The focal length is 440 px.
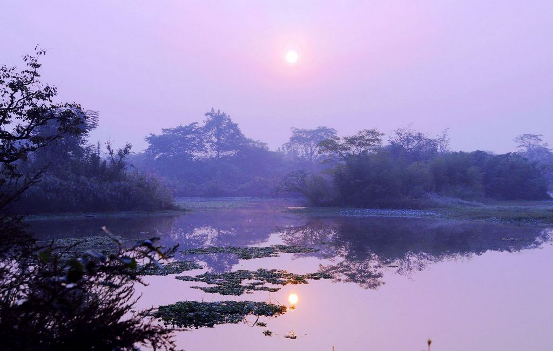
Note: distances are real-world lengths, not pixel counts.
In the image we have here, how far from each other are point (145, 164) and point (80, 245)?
165 ft

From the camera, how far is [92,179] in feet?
90.2

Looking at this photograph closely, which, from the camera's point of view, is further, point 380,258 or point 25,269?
point 380,258

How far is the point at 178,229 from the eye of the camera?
21.0m

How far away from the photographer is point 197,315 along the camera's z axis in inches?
287

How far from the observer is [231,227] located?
22172 mm

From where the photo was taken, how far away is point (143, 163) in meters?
64.1

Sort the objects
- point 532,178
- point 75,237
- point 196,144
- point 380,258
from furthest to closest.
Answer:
point 196,144, point 532,178, point 75,237, point 380,258

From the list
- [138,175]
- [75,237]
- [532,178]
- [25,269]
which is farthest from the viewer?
[532,178]

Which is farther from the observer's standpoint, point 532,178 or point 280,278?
point 532,178

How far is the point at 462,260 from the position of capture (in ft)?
41.7

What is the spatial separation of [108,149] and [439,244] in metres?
23.7

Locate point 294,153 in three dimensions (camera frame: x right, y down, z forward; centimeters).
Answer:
(294, -376, 7388)

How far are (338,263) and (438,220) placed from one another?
44.0 feet

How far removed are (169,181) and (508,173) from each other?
35.5 m

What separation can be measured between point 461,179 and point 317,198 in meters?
11.9

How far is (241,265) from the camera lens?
39.9ft

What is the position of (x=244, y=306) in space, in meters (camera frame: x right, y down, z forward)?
(-0.56, 2.34, 7.86)

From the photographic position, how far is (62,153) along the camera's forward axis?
95.3 ft

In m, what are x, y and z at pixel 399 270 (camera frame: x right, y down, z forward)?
(3.17, 2.45, 11.38)

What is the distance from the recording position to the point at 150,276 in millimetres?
10492

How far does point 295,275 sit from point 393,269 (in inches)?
107

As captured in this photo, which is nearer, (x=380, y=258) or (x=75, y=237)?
(x=380, y=258)
